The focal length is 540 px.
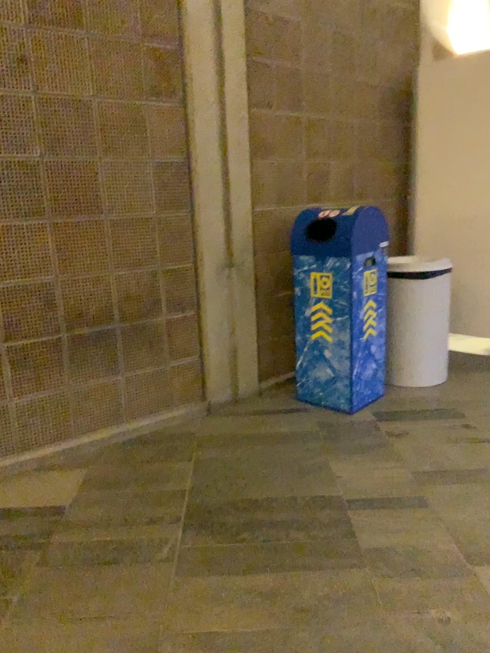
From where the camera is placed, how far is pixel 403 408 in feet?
9.50

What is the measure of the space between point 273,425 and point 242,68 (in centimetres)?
182

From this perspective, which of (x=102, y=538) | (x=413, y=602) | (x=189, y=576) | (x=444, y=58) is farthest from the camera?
(x=444, y=58)

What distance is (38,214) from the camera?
2291 mm

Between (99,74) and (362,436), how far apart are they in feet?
6.60

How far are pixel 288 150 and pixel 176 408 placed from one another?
158cm

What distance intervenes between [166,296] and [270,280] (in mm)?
686

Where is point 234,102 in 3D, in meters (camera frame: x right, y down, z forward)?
(-0.05, -1.10, 2.76)

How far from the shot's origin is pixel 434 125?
3.62m

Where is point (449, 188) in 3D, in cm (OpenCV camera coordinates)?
(136, -87, 362)

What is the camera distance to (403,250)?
407 centimetres

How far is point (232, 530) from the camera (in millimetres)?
1868

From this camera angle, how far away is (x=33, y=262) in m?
2.31

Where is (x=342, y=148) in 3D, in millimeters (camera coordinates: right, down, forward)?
(620, -1084, 3445)

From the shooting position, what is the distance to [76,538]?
1873mm

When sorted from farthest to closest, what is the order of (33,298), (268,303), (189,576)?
(268,303) > (33,298) > (189,576)

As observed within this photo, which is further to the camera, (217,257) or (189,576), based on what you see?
(217,257)

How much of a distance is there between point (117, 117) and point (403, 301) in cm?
182

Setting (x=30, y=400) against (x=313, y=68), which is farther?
(x=313, y=68)

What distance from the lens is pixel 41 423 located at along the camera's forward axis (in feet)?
8.05

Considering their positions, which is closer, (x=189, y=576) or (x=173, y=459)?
(x=189, y=576)

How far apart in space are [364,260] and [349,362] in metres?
0.53

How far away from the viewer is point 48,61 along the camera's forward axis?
2.23 meters
